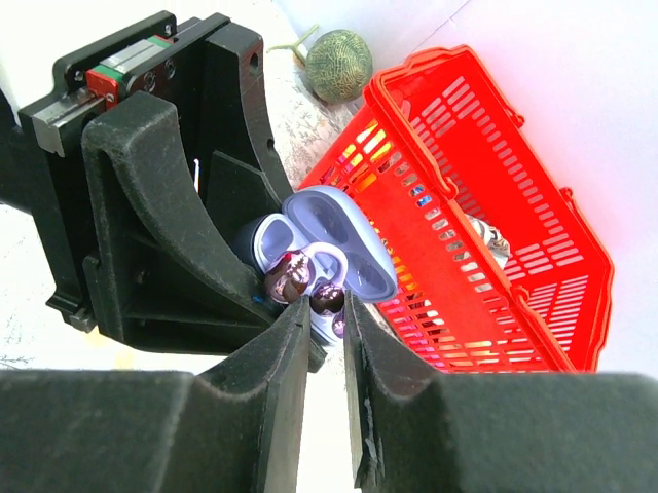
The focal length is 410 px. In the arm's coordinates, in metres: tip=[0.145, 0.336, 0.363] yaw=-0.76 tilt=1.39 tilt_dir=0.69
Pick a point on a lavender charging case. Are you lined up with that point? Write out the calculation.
Lavender charging case: pixel (321, 213)
Going straight down, the gripper lands at: (325, 302)
Gap right in the picture ~ -0.008 m
Gap up in the picture ~ 0.032 m
Picture right, in the arm's axes = (cos(yaw), sin(yaw)) = (cos(-0.76), sin(-0.76)) = (0.725, -0.689)
Picture up, in the arm's axes = (-sin(yaw), cos(yaw)) = (0.689, 0.725)
Move = gap right * picture right + gap up * picture up = -0.008 * (0.725, -0.689) + 0.032 * (0.689, 0.725) = (0.016, 0.029) m
Goal = tip + move = (0.145, 0.336) + (0.016, 0.029) = (0.161, 0.365) m
Distance to move = sqrt(0.016**2 + 0.029**2) = 0.033 m
Lined up (within 0.02 m)? 0.033 >= 0.02, so no
